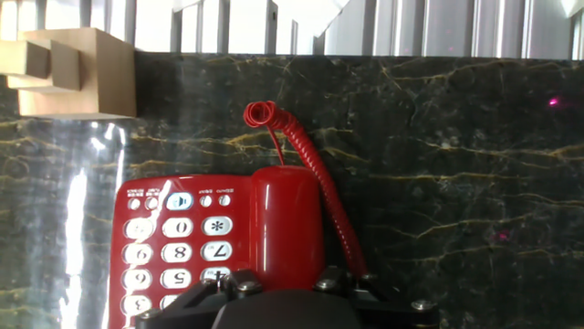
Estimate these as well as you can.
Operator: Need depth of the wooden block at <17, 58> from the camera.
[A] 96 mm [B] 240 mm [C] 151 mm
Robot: B
